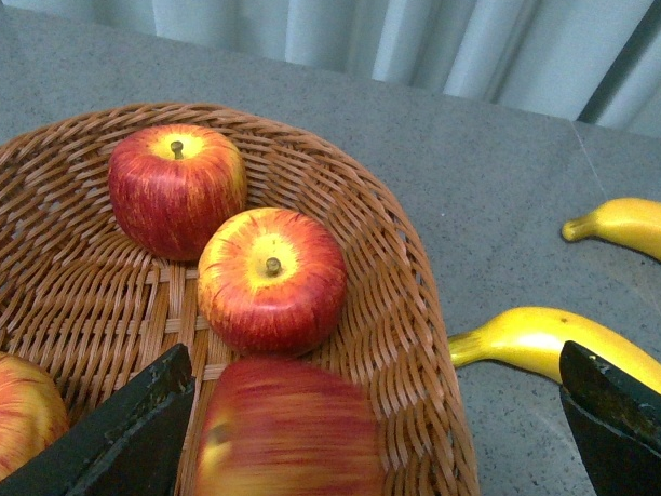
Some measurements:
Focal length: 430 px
**Say the depth of the cropped apple at pixel (16, 415). (Unit: cm)**
approx. 13cm

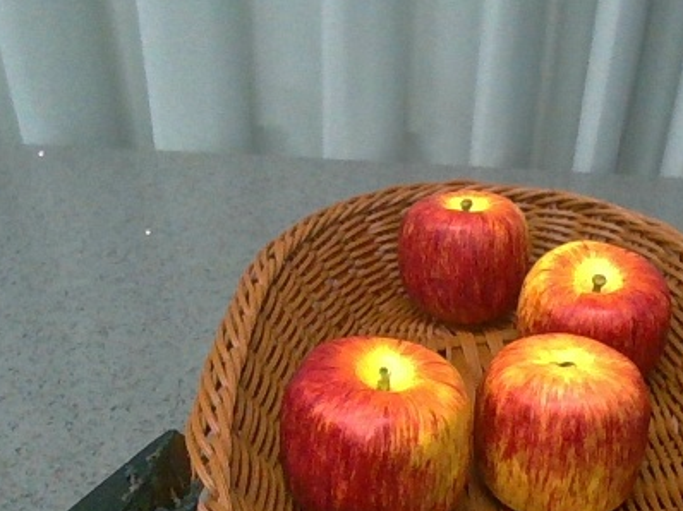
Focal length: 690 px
**Say the depth of the spot at pixel (88, 62). (Unit: cm)**
approx. 69cm

